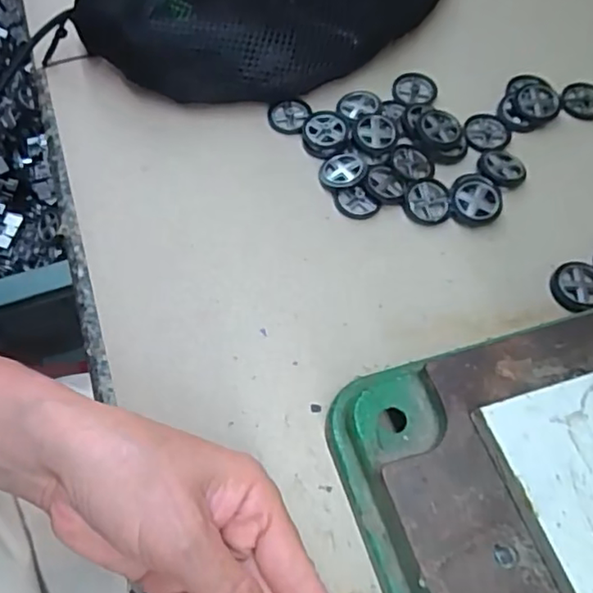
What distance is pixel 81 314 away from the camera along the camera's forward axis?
311 mm

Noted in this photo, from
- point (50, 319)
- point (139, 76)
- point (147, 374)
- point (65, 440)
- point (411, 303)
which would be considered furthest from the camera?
point (50, 319)

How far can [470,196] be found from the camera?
0.35 metres

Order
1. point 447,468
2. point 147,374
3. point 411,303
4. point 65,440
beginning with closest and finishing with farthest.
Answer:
point 65,440 < point 447,468 < point 147,374 < point 411,303

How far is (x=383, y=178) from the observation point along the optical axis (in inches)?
13.82

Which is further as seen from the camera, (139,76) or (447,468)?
(139,76)

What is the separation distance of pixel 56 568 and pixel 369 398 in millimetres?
287

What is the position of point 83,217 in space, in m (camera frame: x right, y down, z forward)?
(-0.128, -0.048, 0.338)

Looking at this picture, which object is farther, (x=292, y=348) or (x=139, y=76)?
(x=139, y=76)

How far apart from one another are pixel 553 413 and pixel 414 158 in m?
0.17

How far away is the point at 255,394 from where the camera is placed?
300 mm

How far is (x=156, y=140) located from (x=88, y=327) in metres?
0.13

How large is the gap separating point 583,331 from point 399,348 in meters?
0.08

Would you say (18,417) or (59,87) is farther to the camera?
(59,87)

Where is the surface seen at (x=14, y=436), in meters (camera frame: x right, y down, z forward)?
(-0.112, 0.055, 0.226)

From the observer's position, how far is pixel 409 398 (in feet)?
0.91

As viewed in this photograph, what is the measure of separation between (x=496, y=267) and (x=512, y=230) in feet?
0.08

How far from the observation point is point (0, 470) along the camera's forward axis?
23.5cm

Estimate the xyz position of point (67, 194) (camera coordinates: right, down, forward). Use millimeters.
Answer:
(-138, -62, 338)

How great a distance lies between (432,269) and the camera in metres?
0.34

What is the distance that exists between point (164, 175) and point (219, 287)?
8.2 cm

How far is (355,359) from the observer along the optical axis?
312 millimetres

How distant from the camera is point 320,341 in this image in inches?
12.39
